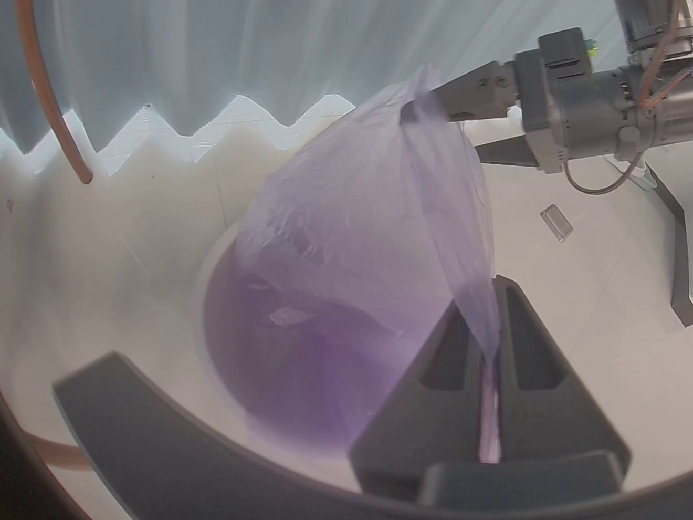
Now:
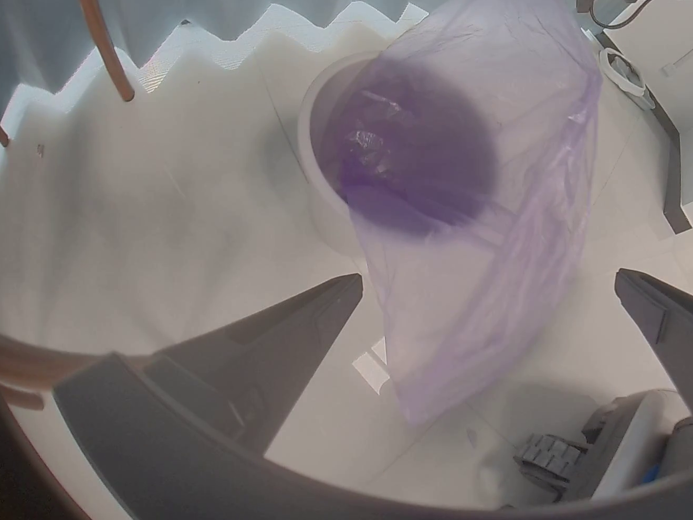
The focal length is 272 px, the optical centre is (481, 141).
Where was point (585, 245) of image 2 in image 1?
[580, 366]
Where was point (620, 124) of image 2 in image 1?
[620, 211]
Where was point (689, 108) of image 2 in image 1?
[692, 183]
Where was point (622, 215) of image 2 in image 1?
[625, 320]
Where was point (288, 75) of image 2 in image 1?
[245, 178]
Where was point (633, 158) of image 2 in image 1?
[636, 248]
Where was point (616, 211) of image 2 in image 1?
[617, 318]
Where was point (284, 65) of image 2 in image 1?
[243, 166]
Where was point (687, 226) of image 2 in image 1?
out of view
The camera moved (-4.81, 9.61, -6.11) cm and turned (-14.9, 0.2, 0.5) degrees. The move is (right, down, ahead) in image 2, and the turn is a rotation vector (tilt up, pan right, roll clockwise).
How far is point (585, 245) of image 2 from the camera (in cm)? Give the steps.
Same point in image 1: (580, 366)
Lens distortion: too large to triangulate
Depth ~ 68.6 cm
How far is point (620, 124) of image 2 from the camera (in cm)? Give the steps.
Same point in image 1: (620, 211)
Lens distortion: too large to triangulate
Depth ~ 129.3 cm
